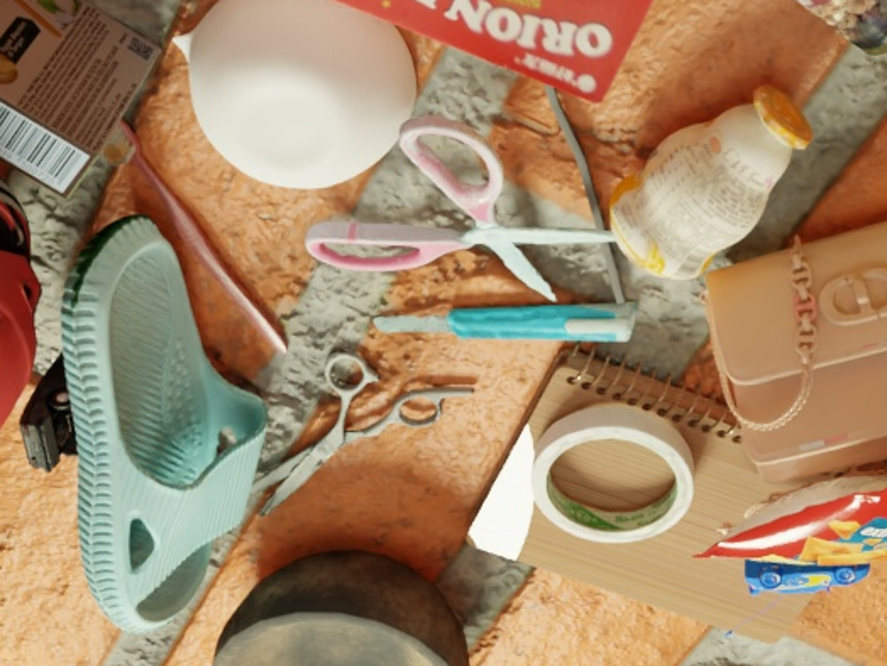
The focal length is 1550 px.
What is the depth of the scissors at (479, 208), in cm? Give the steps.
Edge pixels: (422, 117), (604, 251)
Actual size across the view ≈ 11.5 cm
Apparent size = √((604 − 422)² + (251 − 117)²) = 226 px
Distance = focal length × actual size / apparent size = 1550 × 11.5 / 226 = 78.9 cm
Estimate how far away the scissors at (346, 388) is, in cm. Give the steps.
Edge pixels: (255, 507), (473, 387)
Actual size across the view ≈ 14.8 cm
Apparent size = √((473 − 255)² + (507 − 387)²) = 249 px
Distance = focal length × actual size / apparent size = 1550 × 14.8 / 249 = 92.1 cm
